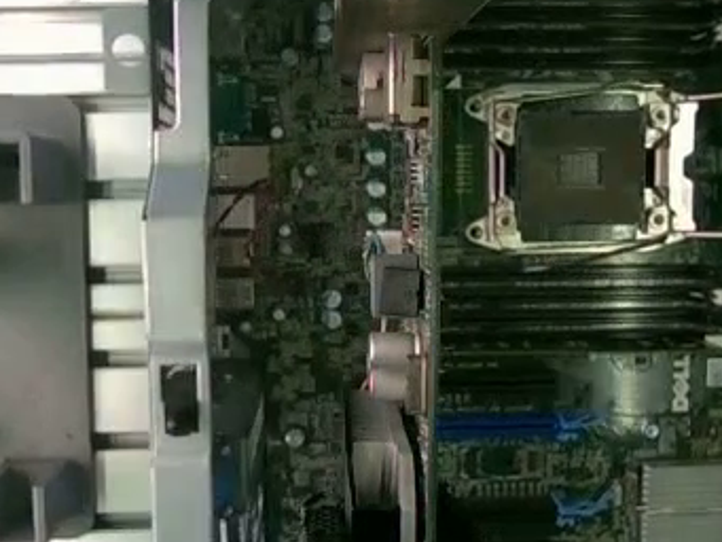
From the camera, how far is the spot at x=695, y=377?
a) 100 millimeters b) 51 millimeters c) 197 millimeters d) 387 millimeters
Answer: d)
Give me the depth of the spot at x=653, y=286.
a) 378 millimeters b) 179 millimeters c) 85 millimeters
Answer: a)
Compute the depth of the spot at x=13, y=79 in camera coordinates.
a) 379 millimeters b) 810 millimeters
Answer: a)
